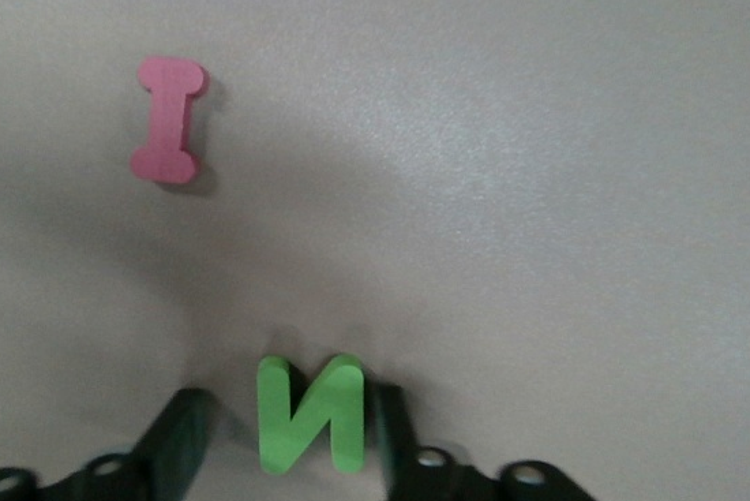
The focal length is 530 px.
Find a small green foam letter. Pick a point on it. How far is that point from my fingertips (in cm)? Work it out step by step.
Where the fingertips would meet: at (288, 410), depth ≈ 16.4 cm
Small green foam letter: at (330, 400), depth ≈ 14.4 cm
Forward = object depth - fingertip depth = 14.4 - 16.4 = -2.0 cm
Right of the fingertips ≈ 1.3 cm
Down from the fingertips ≈ -1.0 cm
Distance = sqrt(forward^2 + right^2 + down^2) = sqrt((-2.0)^2 + 1.3^2 + (-1.0)^2) = 2.6 cm
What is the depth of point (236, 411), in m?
0.152
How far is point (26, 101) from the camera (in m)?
0.142
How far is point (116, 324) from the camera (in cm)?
14.9
